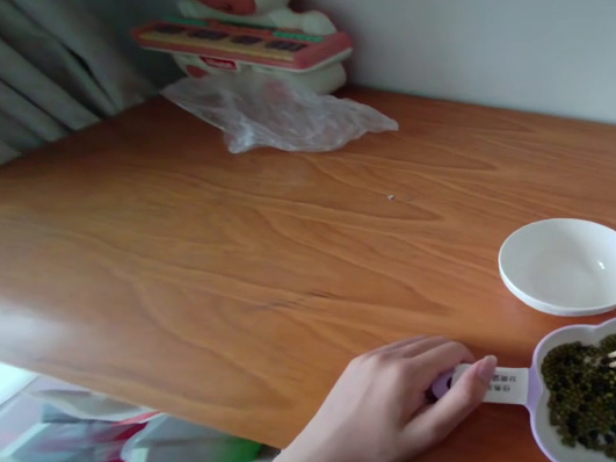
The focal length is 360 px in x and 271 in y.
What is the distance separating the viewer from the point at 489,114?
511mm

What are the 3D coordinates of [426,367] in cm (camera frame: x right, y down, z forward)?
(6.4, 11.2, 21.4)

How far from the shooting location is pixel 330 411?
0.24 m

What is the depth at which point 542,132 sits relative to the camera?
0.45 metres

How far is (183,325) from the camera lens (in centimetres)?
38.2

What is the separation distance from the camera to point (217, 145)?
0.62 metres

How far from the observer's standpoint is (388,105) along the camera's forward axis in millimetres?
593

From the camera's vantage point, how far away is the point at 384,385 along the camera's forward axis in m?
0.21

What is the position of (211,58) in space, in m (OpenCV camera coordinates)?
(-0.105, -0.300, 0.632)

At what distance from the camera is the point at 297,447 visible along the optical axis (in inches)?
9.31

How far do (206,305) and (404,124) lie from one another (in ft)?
1.28

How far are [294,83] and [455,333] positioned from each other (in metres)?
0.48

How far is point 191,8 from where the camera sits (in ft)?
2.23

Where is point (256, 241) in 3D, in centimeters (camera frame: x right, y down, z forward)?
(-4.5, 1.5, 44.1)
